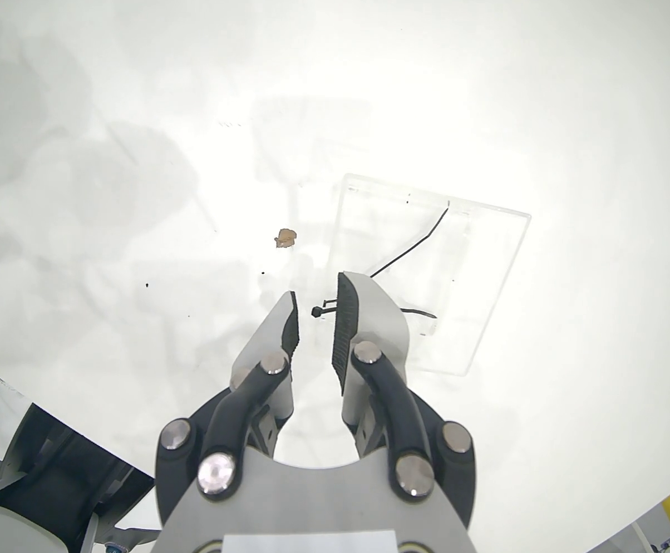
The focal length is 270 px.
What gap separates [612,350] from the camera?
0.220 m

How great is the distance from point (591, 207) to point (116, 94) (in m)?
0.313

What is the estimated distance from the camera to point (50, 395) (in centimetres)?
19.0

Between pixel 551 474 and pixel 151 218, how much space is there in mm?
411

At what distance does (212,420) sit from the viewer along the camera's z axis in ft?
0.221

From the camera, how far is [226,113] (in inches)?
5.92

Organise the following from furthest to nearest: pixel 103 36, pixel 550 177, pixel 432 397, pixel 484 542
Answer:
pixel 484 542 > pixel 432 397 > pixel 550 177 > pixel 103 36

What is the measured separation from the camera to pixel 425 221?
0.179 m

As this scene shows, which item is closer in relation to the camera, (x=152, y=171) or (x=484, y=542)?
(x=152, y=171)

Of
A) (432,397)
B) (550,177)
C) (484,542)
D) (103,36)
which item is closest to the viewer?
(103,36)

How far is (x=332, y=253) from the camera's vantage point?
0.180 metres

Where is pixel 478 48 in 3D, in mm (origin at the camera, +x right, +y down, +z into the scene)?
(84, -132, 151)

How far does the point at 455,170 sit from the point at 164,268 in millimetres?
199

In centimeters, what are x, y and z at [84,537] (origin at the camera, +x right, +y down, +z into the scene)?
(-52.3, 54.8, 47.7)

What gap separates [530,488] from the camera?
0.839ft

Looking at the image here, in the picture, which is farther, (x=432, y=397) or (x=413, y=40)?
(x=432, y=397)

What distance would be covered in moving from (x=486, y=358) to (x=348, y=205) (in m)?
0.160

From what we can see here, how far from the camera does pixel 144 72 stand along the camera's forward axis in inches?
5.47

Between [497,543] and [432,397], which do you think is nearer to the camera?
[432,397]

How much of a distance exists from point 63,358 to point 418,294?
26.4cm

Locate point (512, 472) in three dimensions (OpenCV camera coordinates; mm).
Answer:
(167, 185, 247)

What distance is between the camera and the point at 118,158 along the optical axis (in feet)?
0.495

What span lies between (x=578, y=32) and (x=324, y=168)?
18.1cm
